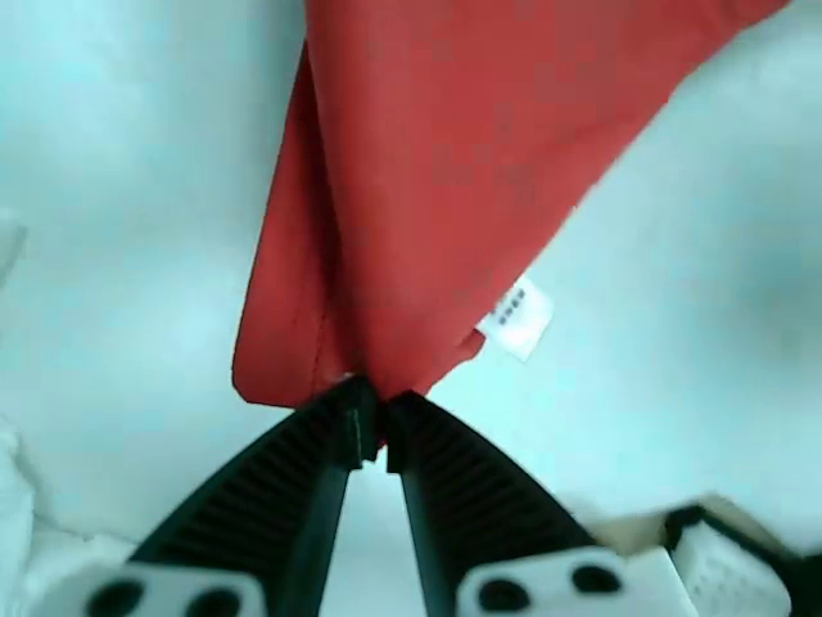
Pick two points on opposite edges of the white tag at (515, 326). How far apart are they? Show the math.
Real span: about 2.6 cm
Edge pixels: (499, 345), (545, 294)
Apparent span = sqrt((545 - 499)^2 + (345 - 294)^2) = 69 px
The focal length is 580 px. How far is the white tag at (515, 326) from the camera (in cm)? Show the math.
Depth = focal length * real span / apparent span = 580 * 2.6 / 69 = 21.9 cm
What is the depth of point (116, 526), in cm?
26.6
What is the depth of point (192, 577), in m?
0.075
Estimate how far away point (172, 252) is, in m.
0.217
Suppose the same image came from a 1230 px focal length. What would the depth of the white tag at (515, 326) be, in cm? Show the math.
Depth = focal length * real span / apparent span = 1230 * 2.6 / 69 = 46.3 cm
